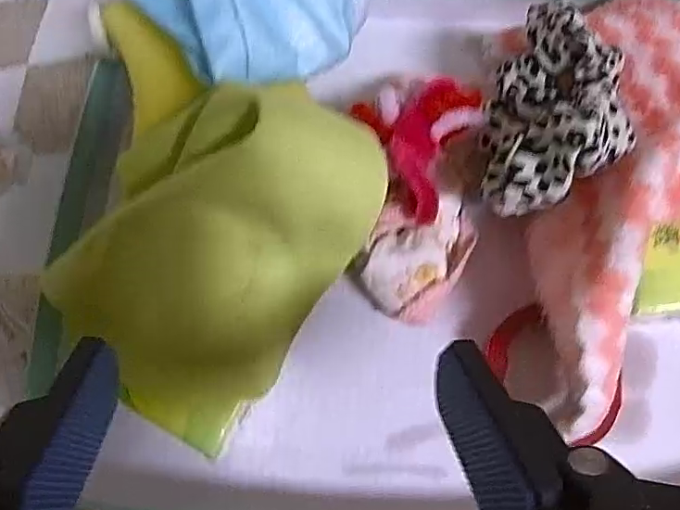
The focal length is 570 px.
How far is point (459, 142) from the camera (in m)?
0.197
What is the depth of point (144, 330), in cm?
17.2
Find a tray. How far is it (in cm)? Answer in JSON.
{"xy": [346, 455], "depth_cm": 18.7}
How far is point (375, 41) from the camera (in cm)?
26.1
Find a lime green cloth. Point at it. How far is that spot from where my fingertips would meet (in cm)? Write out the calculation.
Where the fingertips would meet: pixel (276, 351), depth ≈ 12.9 cm
Lime green cloth: pixel (253, 191), depth ≈ 14.7 cm
Forward = object depth - fingertip depth = 14.7 - 12.9 = 1.8 cm
Right of the fingertips ≈ -0.6 cm
Down from the fingertips ≈ -3.7 cm
Straight-line distance = √(forward² + right² + down²) = √(1.8² + (-0.6)² + (-3.7)²) = 4.2 cm
